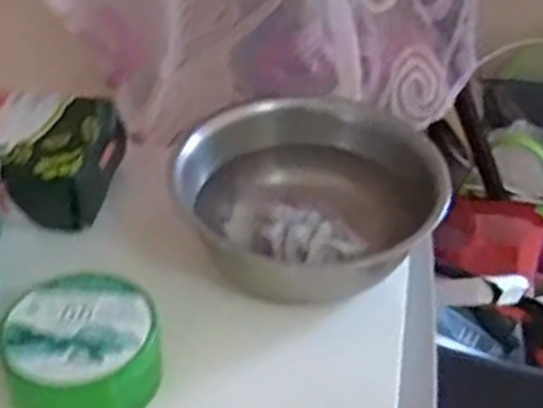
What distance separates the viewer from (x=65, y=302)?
1.878 ft

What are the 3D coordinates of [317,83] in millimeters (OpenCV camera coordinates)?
(38, -97, 704)

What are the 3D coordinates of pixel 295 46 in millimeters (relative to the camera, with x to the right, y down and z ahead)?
(19, -121, 664)

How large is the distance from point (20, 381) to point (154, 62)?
23.1cm

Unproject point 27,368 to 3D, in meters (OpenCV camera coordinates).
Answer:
(-0.146, 0.099, 0.533)

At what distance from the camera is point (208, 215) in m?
0.68

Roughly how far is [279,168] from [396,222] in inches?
4.21

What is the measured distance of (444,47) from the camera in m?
0.99

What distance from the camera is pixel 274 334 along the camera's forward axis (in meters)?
0.71

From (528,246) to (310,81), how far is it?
2.570ft

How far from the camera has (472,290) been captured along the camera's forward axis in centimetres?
103.2

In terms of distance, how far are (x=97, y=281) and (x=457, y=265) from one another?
73.2 cm

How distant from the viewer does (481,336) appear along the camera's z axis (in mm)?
1159

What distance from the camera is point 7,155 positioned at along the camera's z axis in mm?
673

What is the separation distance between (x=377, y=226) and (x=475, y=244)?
616mm

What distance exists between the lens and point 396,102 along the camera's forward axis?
954mm

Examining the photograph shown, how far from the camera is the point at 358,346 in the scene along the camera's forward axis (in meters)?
0.71

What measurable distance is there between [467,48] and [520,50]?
658 millimetres
